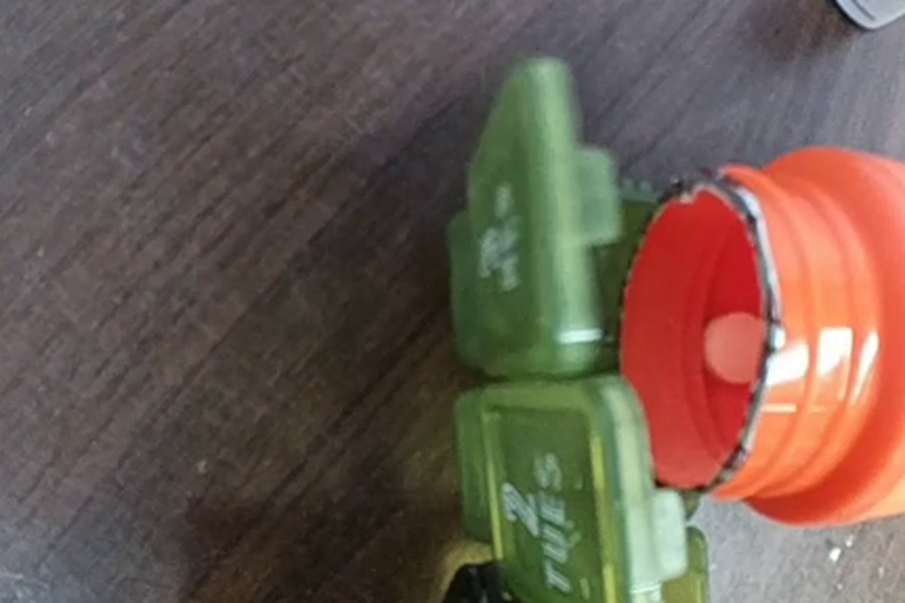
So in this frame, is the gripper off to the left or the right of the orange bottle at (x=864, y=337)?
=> Left.
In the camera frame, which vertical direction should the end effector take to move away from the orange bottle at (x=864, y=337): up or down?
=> Down.
